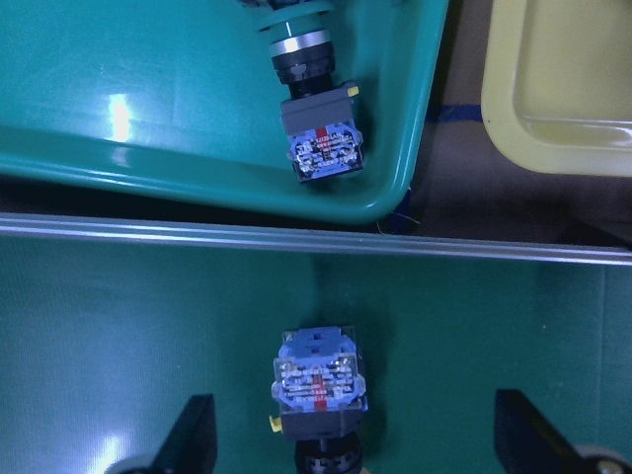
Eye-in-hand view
the button seen at [320, 379] lateral side - left
tool tip to the button seen at [320, 379] along axis - 2.2 cm
